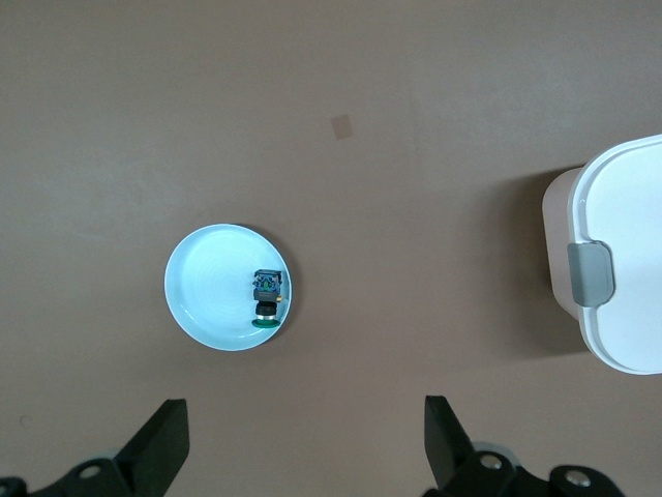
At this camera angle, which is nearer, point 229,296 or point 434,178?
point 434,178

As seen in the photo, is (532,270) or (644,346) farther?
(532,270)

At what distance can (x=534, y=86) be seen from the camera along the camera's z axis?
0.511 meters

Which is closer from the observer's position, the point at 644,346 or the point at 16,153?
the point at 644,346

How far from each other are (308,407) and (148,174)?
1.362 feet

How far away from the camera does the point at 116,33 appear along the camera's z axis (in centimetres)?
54.4

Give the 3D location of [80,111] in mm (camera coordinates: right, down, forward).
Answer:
(-361, -201, 564)

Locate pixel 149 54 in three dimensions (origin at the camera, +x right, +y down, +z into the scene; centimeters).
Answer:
(-25.3, -27.2, 54.5)

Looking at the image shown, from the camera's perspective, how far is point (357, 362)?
1.929 ft

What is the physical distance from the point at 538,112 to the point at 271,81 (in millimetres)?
353

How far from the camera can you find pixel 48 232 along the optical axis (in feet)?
1.956

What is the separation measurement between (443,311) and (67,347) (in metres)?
0.579

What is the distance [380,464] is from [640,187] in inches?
19.73

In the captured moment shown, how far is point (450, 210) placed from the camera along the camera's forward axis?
544 mm

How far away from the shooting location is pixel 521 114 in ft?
1.696

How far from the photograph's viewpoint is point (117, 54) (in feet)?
1.798

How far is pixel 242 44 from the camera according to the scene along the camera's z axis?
1.747 feet

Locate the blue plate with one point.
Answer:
(211,300)
